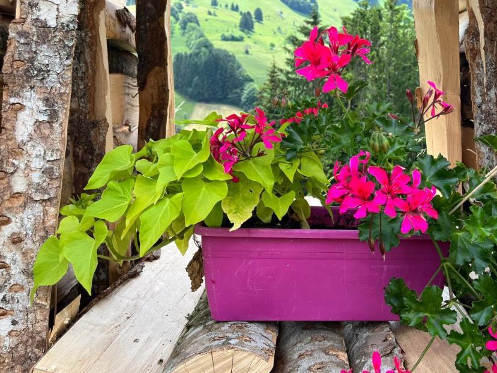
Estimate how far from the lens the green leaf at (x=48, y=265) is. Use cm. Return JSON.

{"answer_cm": 108}

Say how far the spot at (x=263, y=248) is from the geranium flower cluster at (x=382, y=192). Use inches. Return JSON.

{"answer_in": 11}

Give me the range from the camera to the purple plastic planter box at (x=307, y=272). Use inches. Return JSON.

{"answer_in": 43}

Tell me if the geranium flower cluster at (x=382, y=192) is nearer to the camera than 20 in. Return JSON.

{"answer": false}

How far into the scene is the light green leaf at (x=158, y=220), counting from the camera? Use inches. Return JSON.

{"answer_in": 40}

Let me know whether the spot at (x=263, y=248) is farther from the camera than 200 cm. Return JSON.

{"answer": false}

